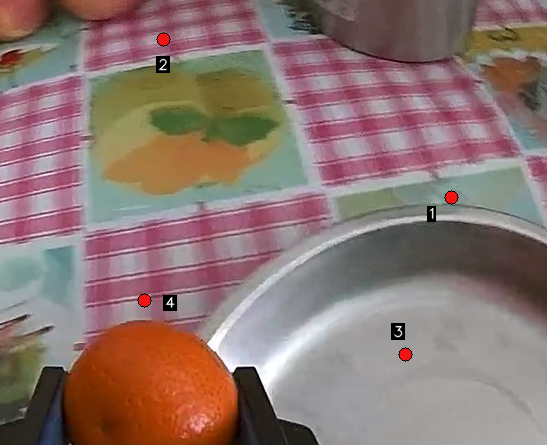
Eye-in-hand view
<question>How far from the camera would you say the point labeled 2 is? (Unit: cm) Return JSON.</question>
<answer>{"estimate_cm": 33.4}</answer>
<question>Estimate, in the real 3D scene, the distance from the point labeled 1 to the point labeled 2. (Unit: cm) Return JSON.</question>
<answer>{"estimate_cm": 21.4}</answer>
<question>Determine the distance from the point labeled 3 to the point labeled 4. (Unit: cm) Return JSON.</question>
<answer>{"estimate_cm": 12.2}</answer>
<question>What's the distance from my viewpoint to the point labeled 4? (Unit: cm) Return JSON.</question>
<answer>{"estimate_cm": 23.1}</answer>
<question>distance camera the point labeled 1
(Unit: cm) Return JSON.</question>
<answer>{"estimate_cm": 25.9}</answer>
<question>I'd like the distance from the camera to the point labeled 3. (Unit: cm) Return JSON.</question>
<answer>{"estimate_cm": 21.6}</answer>
